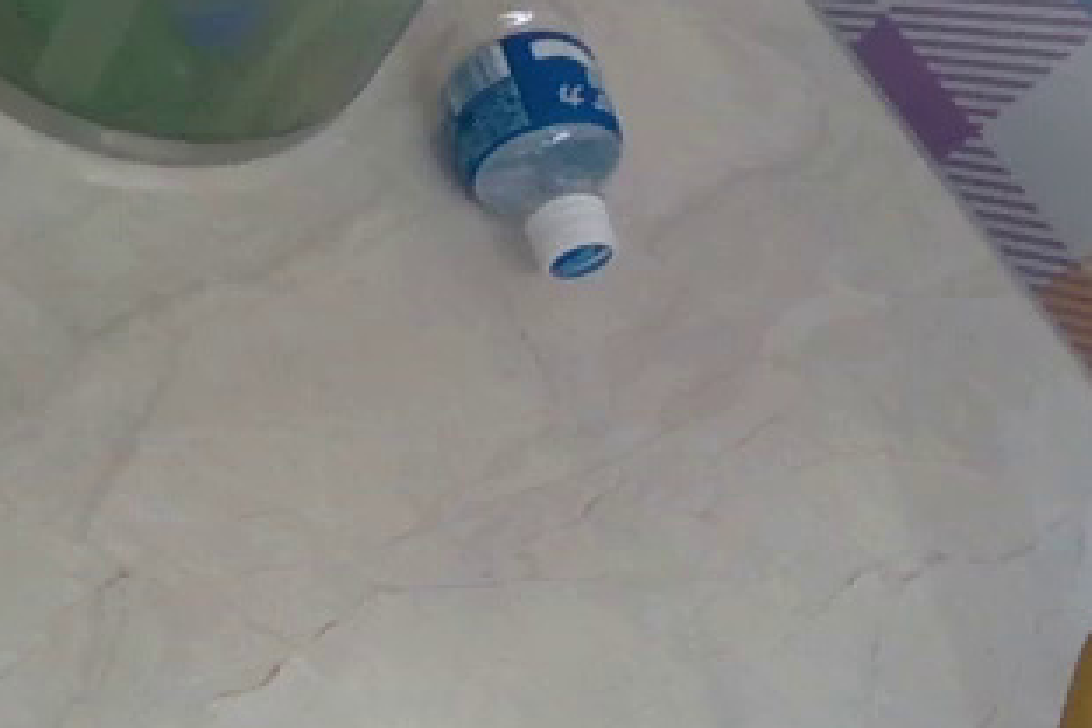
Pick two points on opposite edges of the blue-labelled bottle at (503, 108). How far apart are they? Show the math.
Physical size: about 6.2 cm
Endpoints: (448, 130), (598, 73)
Apparent size = sqrt((598 - 448)^2 + (130 - 73)^2) = 160 px
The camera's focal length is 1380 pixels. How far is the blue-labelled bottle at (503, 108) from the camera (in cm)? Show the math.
Depth = focal length * physical size / apparent size = 1380 * 6.2 / 160 = 53.5 cm
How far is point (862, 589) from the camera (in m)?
0.52
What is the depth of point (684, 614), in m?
0.48
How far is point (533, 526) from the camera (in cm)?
47.9
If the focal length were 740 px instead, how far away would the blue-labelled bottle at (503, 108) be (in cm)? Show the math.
Depth = focal length * physical size / apparent size = 740 * 6.2 / 160 = 28.7 cm
